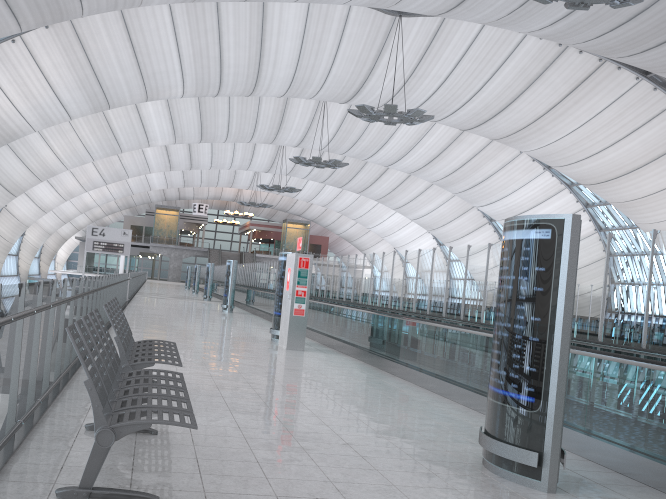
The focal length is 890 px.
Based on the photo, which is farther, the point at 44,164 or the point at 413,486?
the point at 44,164

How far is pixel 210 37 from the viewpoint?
42.5 m

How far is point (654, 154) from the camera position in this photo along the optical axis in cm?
4830

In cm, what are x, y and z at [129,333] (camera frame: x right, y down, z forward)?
(-213, 88, 921)

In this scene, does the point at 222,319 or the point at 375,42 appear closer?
the point at 222,319

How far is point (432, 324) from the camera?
39.9 feet

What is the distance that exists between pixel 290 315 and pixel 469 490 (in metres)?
10.9

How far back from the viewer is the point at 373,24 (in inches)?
1678

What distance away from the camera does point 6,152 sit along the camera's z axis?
5894 centimetres

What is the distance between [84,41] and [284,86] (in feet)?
37.5

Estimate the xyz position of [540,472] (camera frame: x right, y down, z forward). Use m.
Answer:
(1.40, 1.50, 6.00)

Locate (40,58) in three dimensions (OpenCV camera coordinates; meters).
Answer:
(-13.60, -8.88, 40.99)

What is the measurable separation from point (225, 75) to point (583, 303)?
121 ft

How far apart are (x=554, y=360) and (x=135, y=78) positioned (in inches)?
1625

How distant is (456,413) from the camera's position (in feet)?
31.7

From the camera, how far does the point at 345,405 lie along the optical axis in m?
9.39

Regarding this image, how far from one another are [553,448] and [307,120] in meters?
58.3

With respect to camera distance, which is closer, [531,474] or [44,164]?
[531,474]

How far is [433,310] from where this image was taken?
17.1 metres

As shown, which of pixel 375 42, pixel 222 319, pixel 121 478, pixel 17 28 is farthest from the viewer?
pixel 375 42

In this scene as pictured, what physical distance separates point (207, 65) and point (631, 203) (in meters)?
26.0

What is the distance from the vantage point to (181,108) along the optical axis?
2390 inches

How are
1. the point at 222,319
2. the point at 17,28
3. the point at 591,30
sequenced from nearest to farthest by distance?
the point at 222,319
the point at 17,28
the point at 591,30
